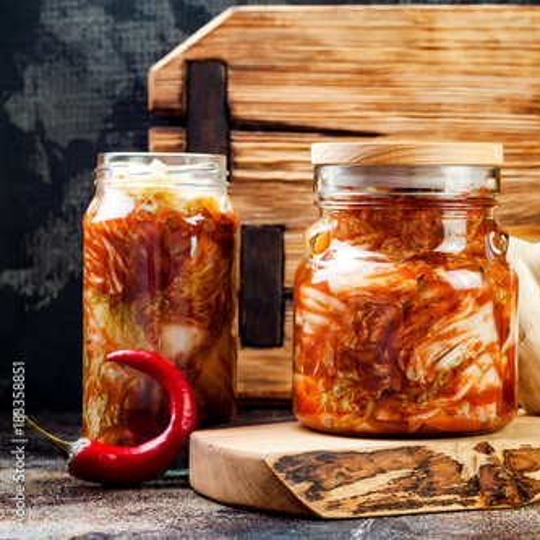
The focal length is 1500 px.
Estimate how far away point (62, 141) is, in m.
0.983
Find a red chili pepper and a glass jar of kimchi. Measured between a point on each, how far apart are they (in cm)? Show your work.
Red chili pepper: pixel (145, 453), depth ≈ 73.4 cm
Glass jar of kimchi: pixel (404, 295), depth ≈ 70.4 cm
Difference in the image plane ≈ 14.9 cm
Depth difference = 73.4 - 70.4 = 3.0 cm
Total distance = √(difference in the image plane² + depth difference²) = √(14.9² + 3.0²) = 15.2 cm
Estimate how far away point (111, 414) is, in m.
0.749
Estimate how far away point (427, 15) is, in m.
0.939
